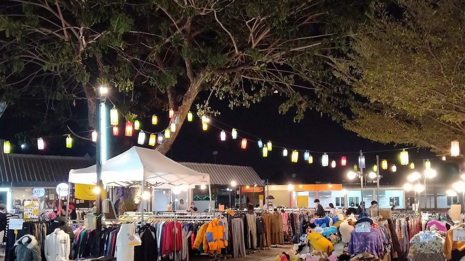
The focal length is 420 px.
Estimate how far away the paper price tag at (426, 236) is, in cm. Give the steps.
Edge pixels: (419, 237), (436, 235)
Physical size ≈ 25.3 cm
Apparent size = √((436 - 419)² + (237 - 235)²) = 17 px
Depth = focal length · physical size / apparent size = 420 · 25.3 / 17 = 625.1 cm
